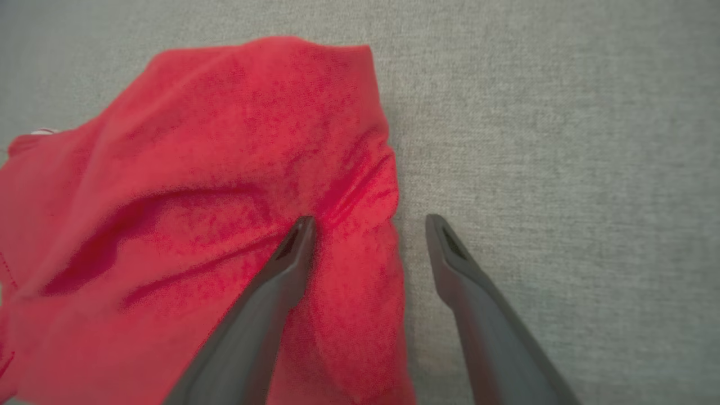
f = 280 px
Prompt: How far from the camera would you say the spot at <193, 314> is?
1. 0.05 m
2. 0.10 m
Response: 2

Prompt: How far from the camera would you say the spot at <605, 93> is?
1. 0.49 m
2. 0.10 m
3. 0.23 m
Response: 2

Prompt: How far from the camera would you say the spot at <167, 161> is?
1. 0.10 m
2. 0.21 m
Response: 1

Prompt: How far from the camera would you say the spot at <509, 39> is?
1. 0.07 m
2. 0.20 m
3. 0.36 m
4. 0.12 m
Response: 4

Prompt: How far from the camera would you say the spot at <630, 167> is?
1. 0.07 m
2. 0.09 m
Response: 2

